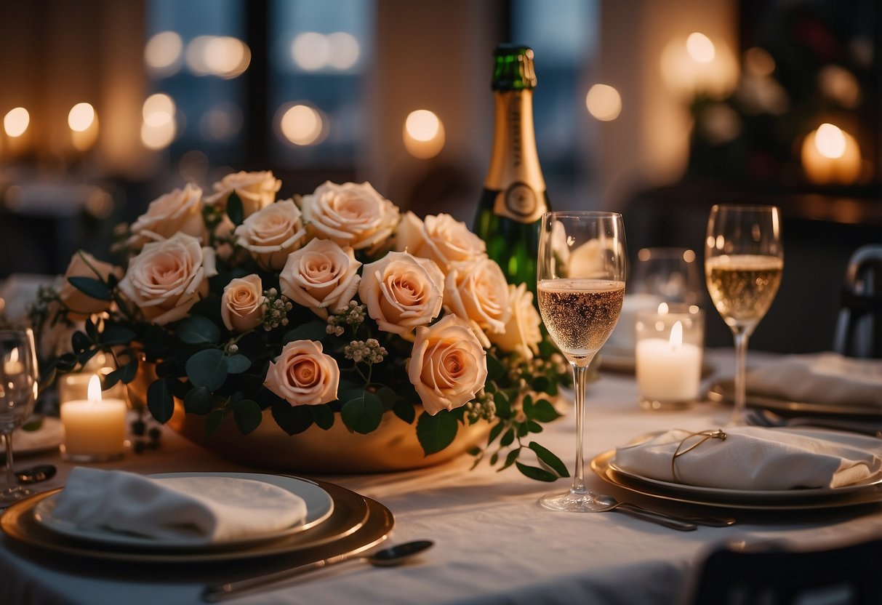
Question: From this photo, how wide is the tealight candle near (669, 356)?
A: 4.8 in
B: 1.3 in
C: 2.5 in
Answer: C

Question: Find the true width of the wine glass near (581, 310).
A: 2.4 in
B: 3.5 in
C: 1.6 in
Answer: A

Question: please estimate depth for the spoon near (662, 517)
A: 44.9 in
B: 5.1 in
C: 10.5 in
D: 21.7 in
Answer: A

Question: Along the viewing direction, how far away is the dinner plate near (139, 542)?
A: 23.0 in
B: 40.5 in
Answer: B

Question: Say which is nearer to the lens: the green glass bottle near (513, 171) or the white folded napkin near (177, 505).
A: the white folded napkin
B: the green glass bottle
Answer: A

